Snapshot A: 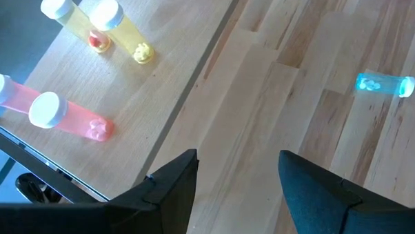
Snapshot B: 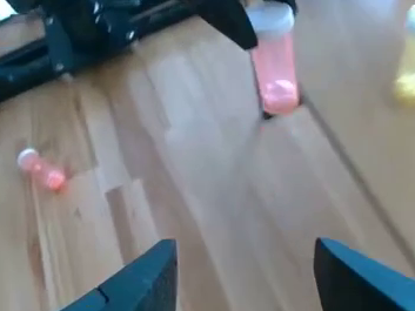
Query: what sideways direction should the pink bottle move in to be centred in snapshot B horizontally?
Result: left
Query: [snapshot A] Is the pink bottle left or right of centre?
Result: left
